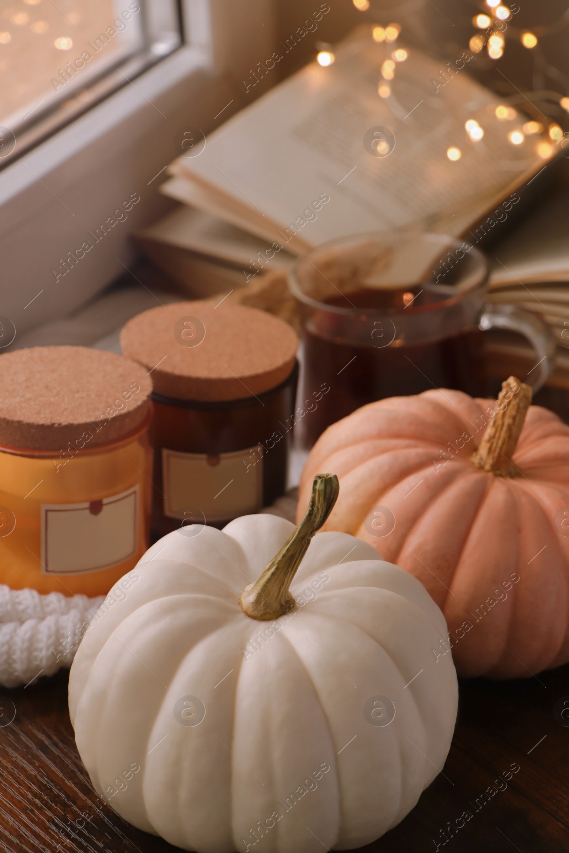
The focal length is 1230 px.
If you measured the cork lid located at [211, 350] with a tape, what would you get along its longest side? (Unit: cm) Leave out the unit. Answer: 7.2
Guess the length of the amber glass candle jar located at [216, 408]. (Unit: cm) Leave out the unit. Answer: 9.1
Ignoring perspective, which is bigger, the blank white label located at [212, 484] or the glass mug located at [398, 322]? Answer: glass mug
Looking at this photo, what's the depth of the open book located at [342, 160]? (Unit: cm) Leave out the unit. Answer: 67.0
What is the depth value of the blank white label located at [212, 484]? (Unit: cm) Leave out the unit. Answer: 50.3
Say which is nearer to the lens: the white pumpkin stem located at [290, 556] or the cork lid located at [211, 350]. Answer: white pumpkin stem
